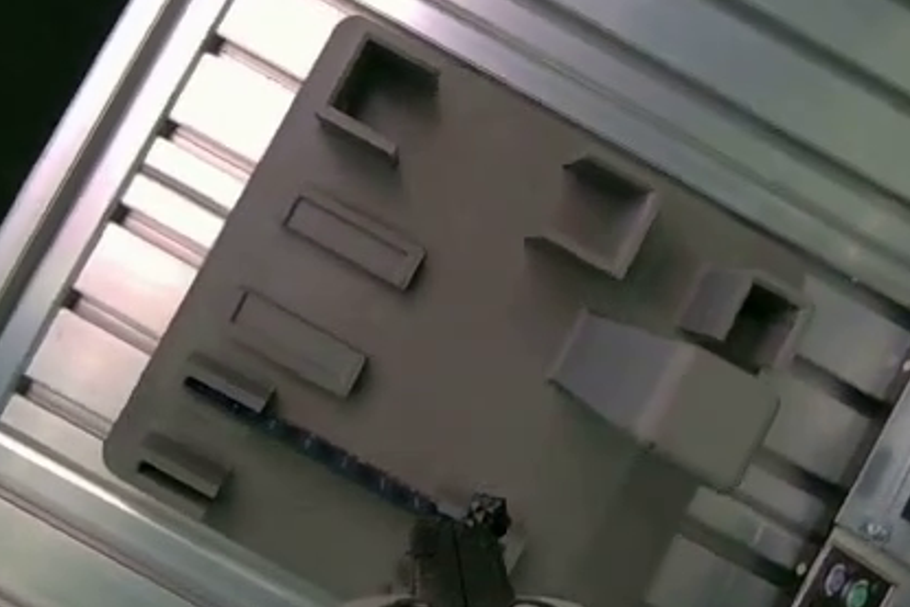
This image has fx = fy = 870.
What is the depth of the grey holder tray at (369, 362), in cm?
35.0
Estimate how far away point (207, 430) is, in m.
0.34
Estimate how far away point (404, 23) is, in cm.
36.0
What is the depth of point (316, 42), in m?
0.36
